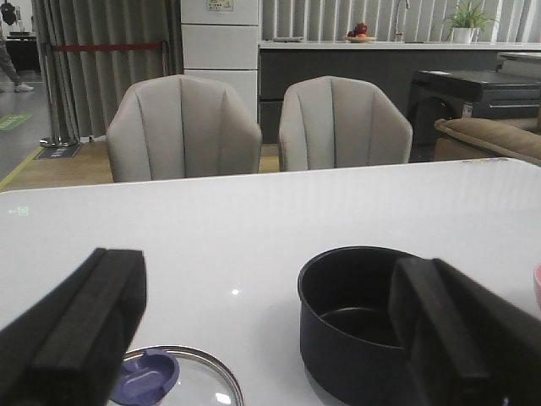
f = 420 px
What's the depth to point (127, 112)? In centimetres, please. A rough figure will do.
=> 120 centimetres
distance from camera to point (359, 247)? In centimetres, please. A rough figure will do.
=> 49 centimetres
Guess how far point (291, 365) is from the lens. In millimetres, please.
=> 436 millimetres
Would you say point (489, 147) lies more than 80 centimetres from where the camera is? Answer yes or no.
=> yes
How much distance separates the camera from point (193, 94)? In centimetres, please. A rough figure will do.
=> 130 centimetres
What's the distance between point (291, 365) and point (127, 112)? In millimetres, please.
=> 966 millimetres
